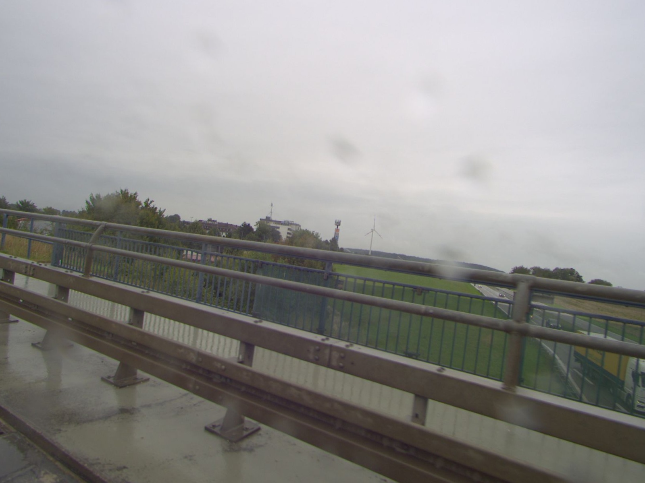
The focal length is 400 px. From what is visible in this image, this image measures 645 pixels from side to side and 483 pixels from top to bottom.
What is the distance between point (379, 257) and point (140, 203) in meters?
55.4

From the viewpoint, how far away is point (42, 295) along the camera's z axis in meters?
6.73

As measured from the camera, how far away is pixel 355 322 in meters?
5.36

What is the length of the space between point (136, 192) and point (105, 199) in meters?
5.36

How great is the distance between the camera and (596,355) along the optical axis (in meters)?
4.02

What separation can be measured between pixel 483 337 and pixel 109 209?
47.7 metres

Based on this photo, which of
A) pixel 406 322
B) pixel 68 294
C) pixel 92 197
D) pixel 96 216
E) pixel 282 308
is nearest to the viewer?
pixel 68 294

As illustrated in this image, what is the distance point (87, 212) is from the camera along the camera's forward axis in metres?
51.3

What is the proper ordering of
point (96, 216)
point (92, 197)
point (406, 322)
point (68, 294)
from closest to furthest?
point (68, 294), point (406, 322), point (96, 216), point (92, 197)

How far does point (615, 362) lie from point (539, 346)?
2.06 feet

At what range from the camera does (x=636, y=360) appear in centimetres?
389

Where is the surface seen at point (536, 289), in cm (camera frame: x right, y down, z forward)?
(3753, 817, 7170)

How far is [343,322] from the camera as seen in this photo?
5385mm

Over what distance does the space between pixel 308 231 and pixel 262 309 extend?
4887 cm

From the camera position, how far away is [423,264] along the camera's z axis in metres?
2.49

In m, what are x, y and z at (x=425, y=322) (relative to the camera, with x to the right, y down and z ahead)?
(1.24, 0.94, 4.85)

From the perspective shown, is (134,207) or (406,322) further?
(134,207)

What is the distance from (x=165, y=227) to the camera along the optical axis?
4202 centimetres

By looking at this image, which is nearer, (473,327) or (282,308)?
(473,327)

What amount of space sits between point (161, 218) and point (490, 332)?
42.2 meters

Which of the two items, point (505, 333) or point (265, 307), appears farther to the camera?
point (265, 307)

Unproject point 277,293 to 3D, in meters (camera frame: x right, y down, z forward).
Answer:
(-0.68, 0.76, 5.92)

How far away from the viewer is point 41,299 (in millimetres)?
6425
